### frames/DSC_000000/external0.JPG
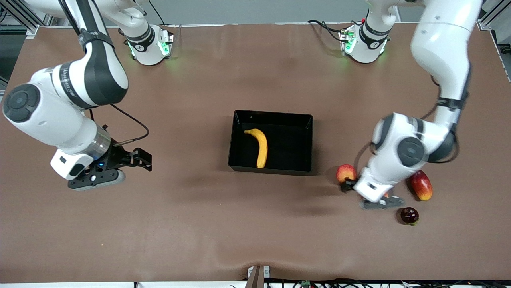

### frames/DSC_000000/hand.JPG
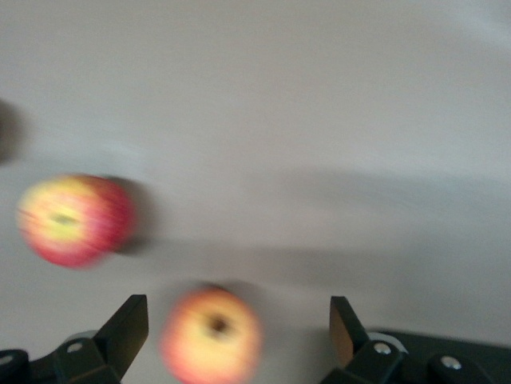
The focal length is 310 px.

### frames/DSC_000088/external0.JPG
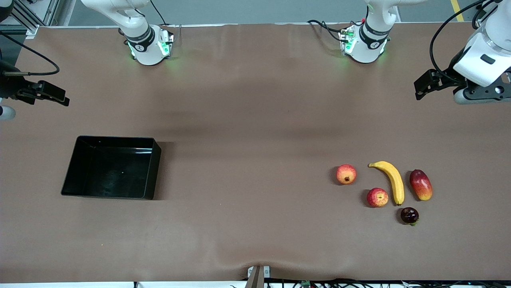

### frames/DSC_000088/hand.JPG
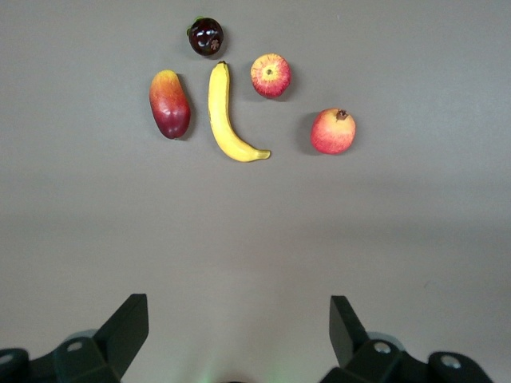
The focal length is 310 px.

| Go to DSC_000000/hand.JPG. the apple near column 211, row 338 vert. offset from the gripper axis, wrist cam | 1.8 inches down |
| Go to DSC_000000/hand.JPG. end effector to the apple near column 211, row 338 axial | 2.1 inches |
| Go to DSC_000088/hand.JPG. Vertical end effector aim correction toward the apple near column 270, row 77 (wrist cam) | up |
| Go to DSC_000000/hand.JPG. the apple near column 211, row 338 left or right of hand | left |
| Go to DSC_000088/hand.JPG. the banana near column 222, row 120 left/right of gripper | left |
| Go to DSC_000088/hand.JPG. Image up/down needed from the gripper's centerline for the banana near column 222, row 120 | up |
